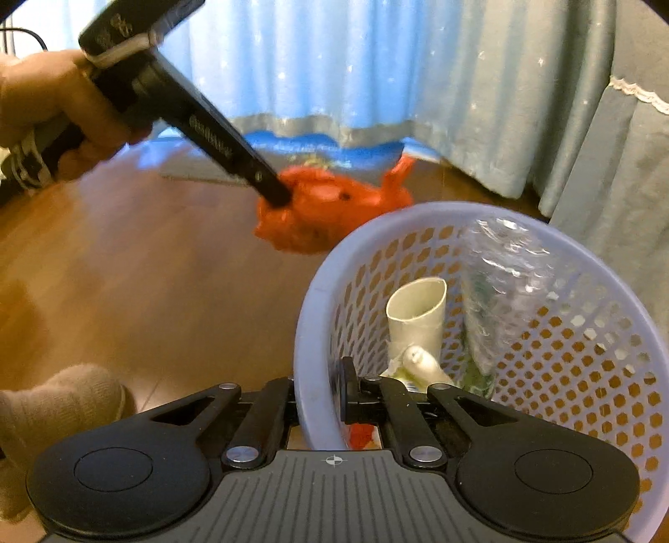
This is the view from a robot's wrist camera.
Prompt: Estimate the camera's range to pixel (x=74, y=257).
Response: It's roughly 49.3cm from the lens.

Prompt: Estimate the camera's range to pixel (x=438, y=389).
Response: It's roughly 8.3cm from the lens.

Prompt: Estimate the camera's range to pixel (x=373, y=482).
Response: It's roughly 4.6cm from the lens.

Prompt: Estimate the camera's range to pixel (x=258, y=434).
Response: It's roughly 6.2cm from the lens.

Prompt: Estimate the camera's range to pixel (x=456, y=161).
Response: It's roughly 62.9cm from the lens.

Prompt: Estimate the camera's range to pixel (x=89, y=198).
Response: It's roughly 66.4cm from the lens.

